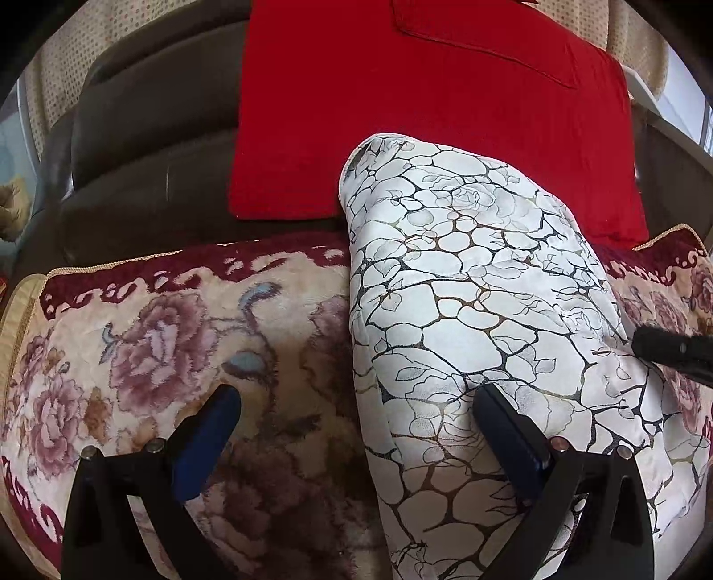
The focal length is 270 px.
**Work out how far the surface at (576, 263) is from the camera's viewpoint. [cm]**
15.9

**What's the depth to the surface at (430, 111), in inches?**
11.7

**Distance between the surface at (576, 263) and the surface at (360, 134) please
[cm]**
28.9

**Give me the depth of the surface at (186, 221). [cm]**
30.8

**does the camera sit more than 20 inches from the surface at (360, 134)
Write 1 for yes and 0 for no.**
0

